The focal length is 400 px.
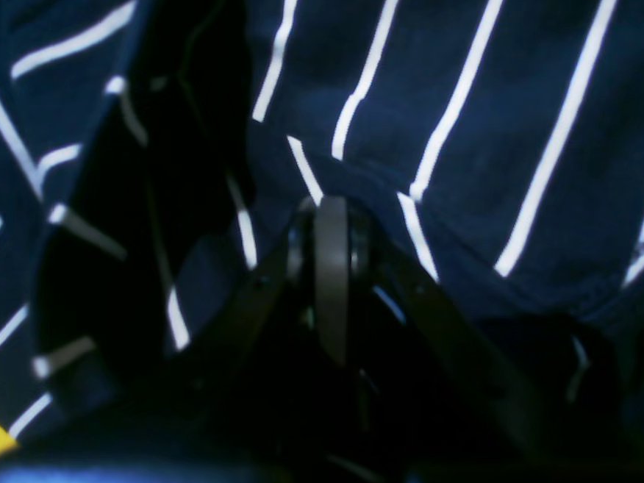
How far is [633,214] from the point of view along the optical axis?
3.76 inches

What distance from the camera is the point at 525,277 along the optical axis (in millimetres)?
101

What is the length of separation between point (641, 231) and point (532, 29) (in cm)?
5.9

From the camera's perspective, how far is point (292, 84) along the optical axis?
0.410ft

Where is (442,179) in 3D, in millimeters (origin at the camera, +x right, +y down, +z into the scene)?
(33, -17, 109)

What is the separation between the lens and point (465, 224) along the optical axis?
4.19 inches

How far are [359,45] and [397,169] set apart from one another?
0.130 ft

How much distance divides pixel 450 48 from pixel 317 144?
0.05 m

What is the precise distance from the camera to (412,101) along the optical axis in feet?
0.38

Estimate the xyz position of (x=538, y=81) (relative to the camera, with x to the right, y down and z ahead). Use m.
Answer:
(0.057, -0.042, 0.103)

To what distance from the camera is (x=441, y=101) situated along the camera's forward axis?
11.2cm

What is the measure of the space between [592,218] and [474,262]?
0.03 meters

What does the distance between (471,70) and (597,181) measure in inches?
1.74

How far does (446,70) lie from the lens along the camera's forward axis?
0.11 m

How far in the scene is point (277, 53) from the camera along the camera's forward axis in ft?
0.41

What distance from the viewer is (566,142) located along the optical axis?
0.330ft

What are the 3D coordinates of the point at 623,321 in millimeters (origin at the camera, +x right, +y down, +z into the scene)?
(73, 19, 94)

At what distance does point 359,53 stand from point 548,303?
0.285 feet
